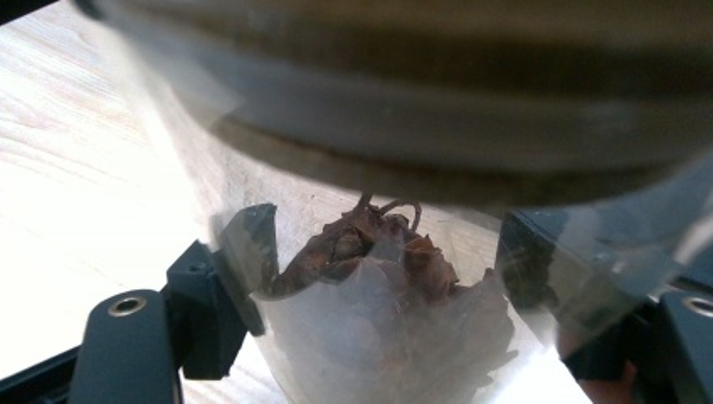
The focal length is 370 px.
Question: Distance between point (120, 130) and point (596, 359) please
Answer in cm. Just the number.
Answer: 27

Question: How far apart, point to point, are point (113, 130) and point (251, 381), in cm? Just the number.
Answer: 19

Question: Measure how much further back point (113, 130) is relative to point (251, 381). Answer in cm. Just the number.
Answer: 9

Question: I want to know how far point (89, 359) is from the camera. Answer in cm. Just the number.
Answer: 5

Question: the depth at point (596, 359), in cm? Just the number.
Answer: 7

